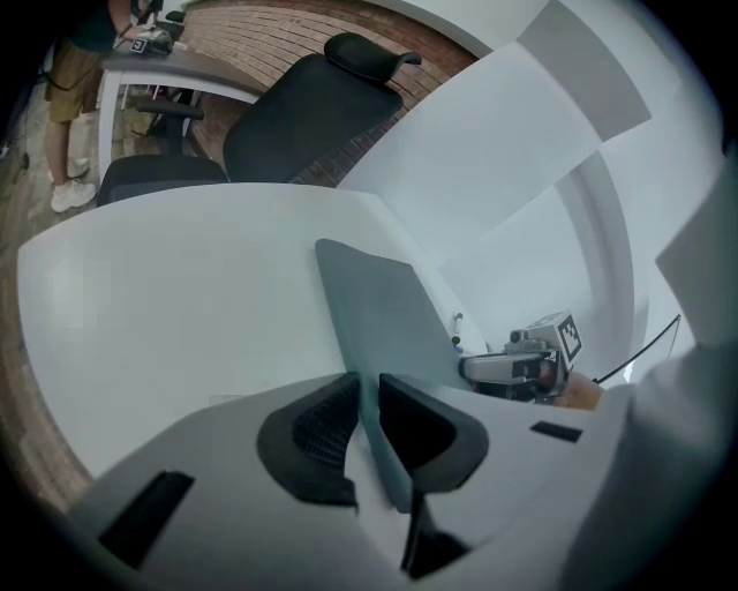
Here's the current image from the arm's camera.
(1) The surface at x=256, y=372 and the surface at x=429, y=212: which is further from the camera? Format: JSON
Solution: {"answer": "surface at x=429, y=212"}
(2) The surface at x=501, y=172 and the surface at x=303, y=212: which of them is farther from the lens? Format: JSON
Solution: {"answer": "surface at x=501, y=172"}
(3) Which one is closer to the lens, the surface at x=472, y=216 or the surface at x=450, y=321, in this image? Format: JSON
Solution: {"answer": "surface at x=450, y=321"}
(4) What distance separates the surface at x=225, y=334 from the camera (inches)? Format: JSON
Solution: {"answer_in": 2.9}
(5) Between the surface at x=225, y=334 and the surface at x=429, y=212, what's the distance (inches)? Format: JSON
Solution: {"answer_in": 20.4}
